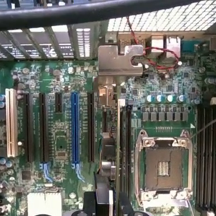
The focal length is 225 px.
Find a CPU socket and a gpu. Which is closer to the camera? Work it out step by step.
CPU socket: pixel (166, 167), depth ≈ 29.5 cm
Gpu: pixel (111, 161), depth ≈ 15.4 cm
Depths: 15.4 < 29.5
Closer to the camera: gpu
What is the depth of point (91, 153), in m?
0.289
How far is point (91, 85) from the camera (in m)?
0.290
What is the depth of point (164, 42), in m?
0.260
